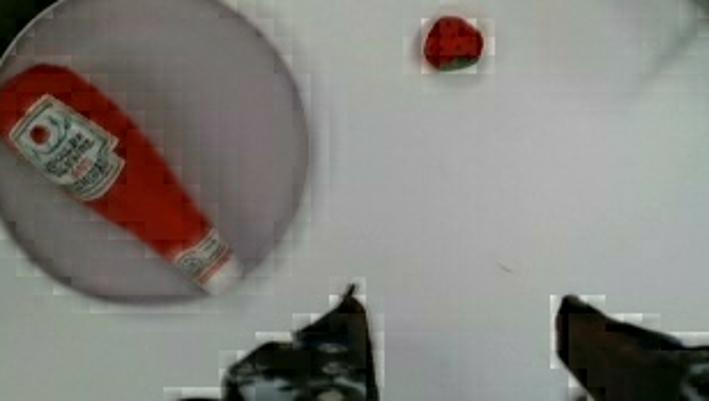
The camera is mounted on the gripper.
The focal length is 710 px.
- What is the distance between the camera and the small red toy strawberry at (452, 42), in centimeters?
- 55.4 cm
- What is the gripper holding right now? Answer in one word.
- Nothing
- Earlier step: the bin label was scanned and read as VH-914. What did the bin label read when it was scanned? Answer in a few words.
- It read VH-914.
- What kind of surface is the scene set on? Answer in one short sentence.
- It is a plain, white or pale grey flat surface.
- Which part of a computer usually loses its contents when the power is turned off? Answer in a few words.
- The RAM (main memory)
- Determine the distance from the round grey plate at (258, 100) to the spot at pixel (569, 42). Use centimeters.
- 24.9 cm
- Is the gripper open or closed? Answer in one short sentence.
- The gripper is open.
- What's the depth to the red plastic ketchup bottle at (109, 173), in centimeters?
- 48.1 cm
